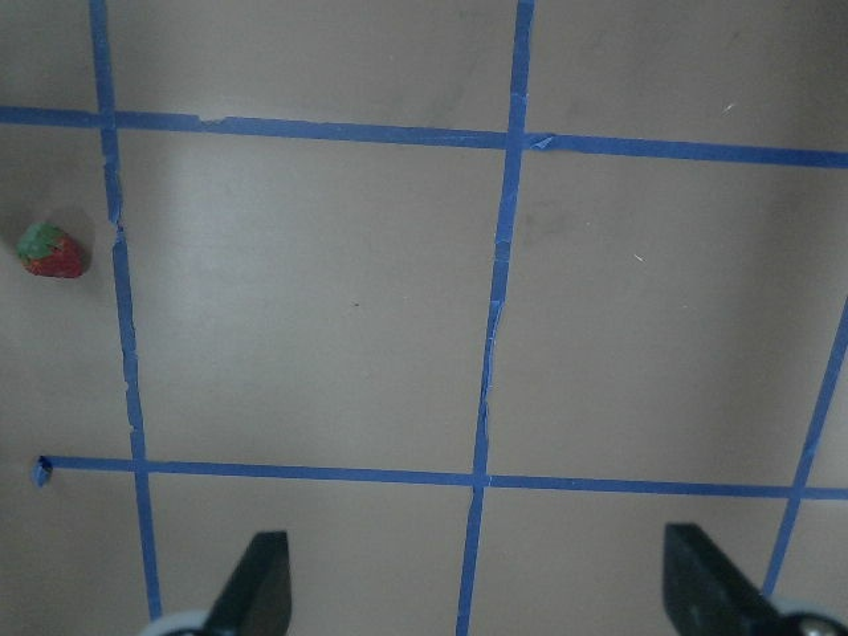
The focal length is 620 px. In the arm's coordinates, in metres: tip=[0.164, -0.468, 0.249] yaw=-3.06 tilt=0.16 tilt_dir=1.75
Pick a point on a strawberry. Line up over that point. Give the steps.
Strawberry: at (48, 252)
Spot straight below the gripper: (441, 310)
Error right in the image ≈ -0.231 m
Error up in the image ≈ 0.050 m
Image right, in the arm's axes = (cos(yaw), sin(yaw)) = (cos(-3.06), sin(-3.06)) = (-0.997, -0.082)
Image up, in the arm's axes = (-sin(yaw), cos(yaw)) = (0.082, -0.997)
Move = error right × image right + error up × image up = -0.231 × (-0.997, -0.082) + 0.050 × (0.082, -0.997) = (0.234, -0.031) m
Target = tip + move = (0.164, -0.468) + (0.234, -0.031) = (0.398, -0.499) m
Length of the move = √(0.234² + (-0.031)²) = 0.236 m
Lined up before the move (within 0.02 m)? 0.236 ≥ 0.02, so no
